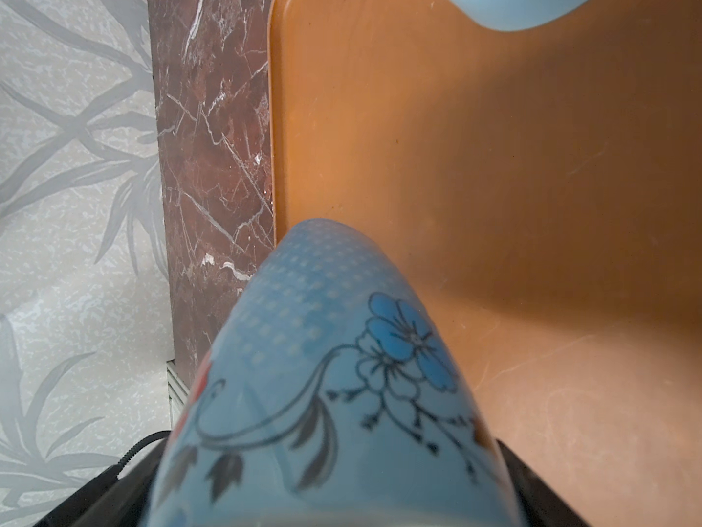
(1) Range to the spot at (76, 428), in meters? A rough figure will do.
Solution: The camera is 0.58 meters from the spot at (76, 428).
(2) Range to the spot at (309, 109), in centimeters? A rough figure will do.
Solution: That's 25 centimeters.
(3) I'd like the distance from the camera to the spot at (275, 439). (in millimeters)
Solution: About 55 millimeters.
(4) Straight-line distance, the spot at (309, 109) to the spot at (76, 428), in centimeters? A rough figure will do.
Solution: My estimate is 71 centimeters.
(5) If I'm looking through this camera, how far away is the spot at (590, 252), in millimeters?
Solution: Somewhere near 136 millimeters.
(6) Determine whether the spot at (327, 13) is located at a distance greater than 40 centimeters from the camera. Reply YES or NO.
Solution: NO
